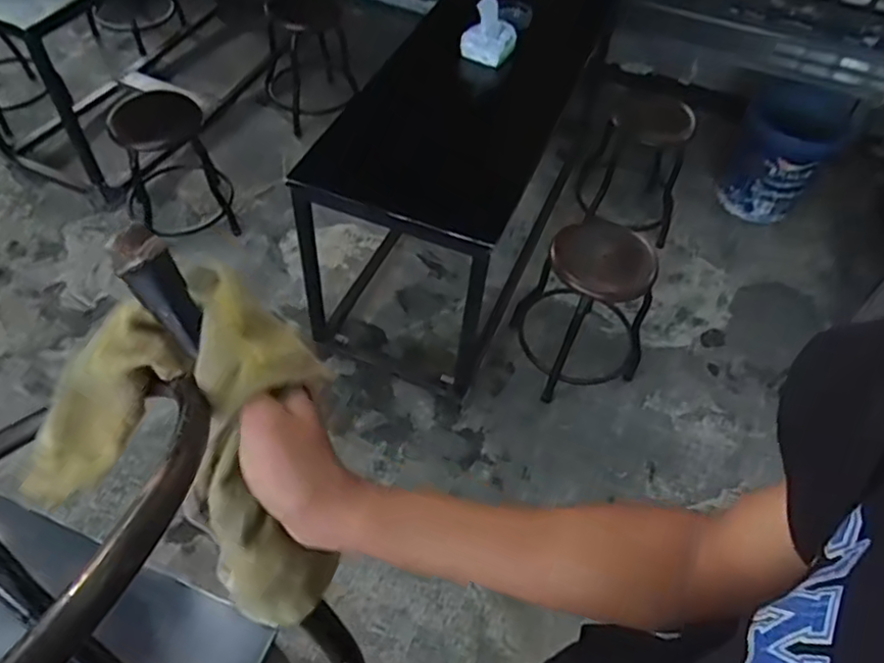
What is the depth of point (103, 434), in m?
0.329
